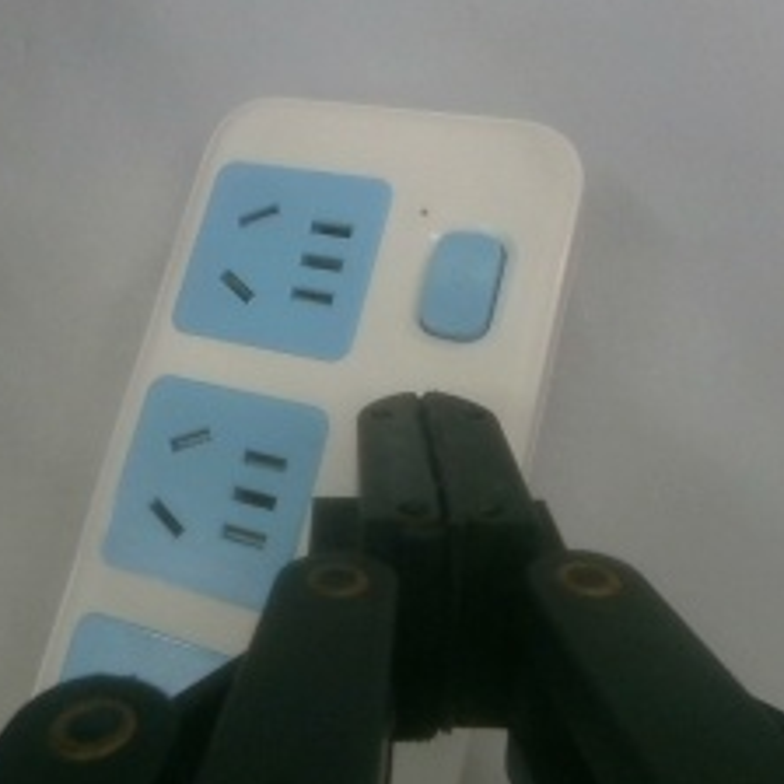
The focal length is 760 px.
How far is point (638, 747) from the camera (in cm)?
5.0
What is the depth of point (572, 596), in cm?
6.7
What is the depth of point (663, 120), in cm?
16.8
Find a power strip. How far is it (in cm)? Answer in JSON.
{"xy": [365, 278], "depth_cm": 13.1}
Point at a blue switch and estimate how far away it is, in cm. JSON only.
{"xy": [463, 271], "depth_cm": 12.6}
